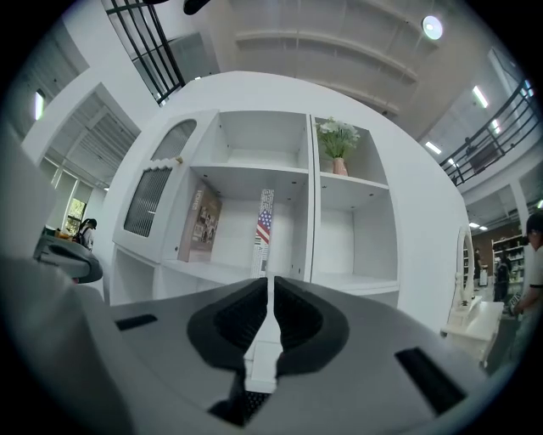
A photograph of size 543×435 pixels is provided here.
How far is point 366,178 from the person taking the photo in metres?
0.447

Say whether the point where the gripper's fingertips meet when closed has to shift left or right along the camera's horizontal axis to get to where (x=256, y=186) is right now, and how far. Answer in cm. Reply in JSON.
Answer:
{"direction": "left", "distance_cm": 4.7}

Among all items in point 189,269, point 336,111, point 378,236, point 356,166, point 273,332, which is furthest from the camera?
point 336,111

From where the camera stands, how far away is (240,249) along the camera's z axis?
521mm

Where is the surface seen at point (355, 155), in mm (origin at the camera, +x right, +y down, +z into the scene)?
(407, -287, 519)

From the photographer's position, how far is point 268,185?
0.447 metres

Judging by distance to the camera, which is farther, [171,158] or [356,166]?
[356,166]

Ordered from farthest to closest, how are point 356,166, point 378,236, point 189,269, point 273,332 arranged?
point 356,166 → point 273,332 → point 378,236 → point 189,269

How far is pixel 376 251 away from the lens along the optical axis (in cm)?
36.6

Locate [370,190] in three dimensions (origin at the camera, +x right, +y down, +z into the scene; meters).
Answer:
(0.335, -0.084, 0.367)

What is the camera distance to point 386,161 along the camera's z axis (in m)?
0.607

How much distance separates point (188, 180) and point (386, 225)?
0.671 m

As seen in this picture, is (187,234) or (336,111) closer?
(187,234)

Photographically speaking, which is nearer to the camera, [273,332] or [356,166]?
[273,332]

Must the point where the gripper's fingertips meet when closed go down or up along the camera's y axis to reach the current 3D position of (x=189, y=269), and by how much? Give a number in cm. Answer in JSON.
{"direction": "down", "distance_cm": 9.1}

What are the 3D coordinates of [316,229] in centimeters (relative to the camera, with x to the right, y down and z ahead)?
(11.0, 3.5, 30.3)

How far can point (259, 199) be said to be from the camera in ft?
1.847

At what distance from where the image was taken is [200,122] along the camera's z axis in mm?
427

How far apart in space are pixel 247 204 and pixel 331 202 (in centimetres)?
36.7

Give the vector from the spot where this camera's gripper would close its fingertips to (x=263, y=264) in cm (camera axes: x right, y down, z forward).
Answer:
(-1.3, 7.0, 20.1)

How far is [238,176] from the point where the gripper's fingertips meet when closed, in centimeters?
36.8

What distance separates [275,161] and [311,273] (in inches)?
22.25

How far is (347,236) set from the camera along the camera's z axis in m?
0.527

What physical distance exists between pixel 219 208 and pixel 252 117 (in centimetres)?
43.6

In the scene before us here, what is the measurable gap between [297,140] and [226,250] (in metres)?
0.611

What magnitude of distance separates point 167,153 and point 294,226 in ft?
1.916

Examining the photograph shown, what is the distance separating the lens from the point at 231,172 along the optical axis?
38.7 cm
